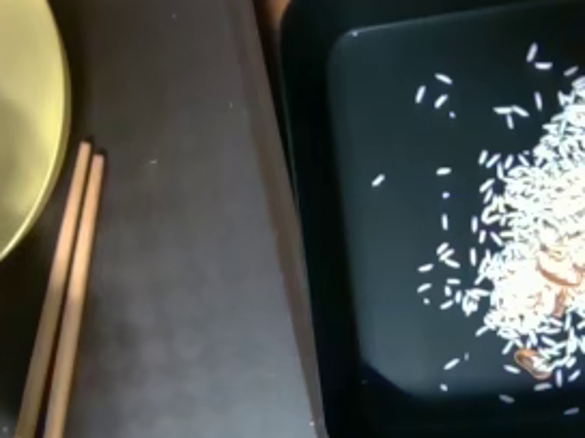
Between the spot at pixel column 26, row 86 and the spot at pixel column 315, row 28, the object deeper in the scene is the spot at pixel column 26, row 86.
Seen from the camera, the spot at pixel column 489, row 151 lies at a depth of 10.8 inches.
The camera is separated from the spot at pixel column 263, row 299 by 11.7 inches.
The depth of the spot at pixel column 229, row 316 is 11.8 inches.
